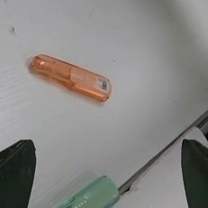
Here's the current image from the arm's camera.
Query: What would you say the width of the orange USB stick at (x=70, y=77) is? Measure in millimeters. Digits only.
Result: 23
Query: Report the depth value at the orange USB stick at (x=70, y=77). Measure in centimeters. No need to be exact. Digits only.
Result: 34
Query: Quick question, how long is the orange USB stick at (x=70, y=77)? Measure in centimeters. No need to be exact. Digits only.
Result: 9
